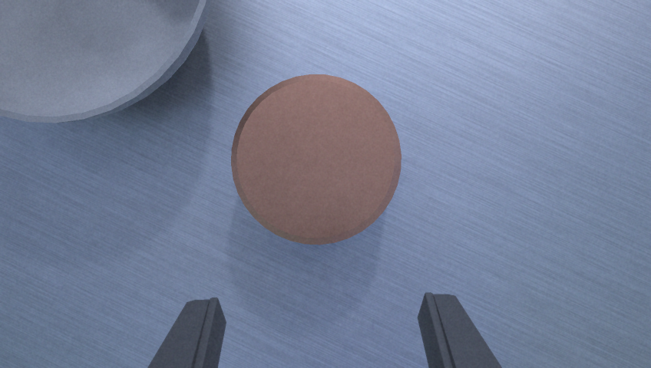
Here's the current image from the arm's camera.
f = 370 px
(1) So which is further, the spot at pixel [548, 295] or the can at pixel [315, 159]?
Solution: spot at pixel [548, 295]
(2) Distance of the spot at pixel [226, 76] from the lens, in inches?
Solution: 8.5
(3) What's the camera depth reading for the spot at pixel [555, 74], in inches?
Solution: 8.2
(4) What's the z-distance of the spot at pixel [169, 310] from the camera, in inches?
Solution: 8.6
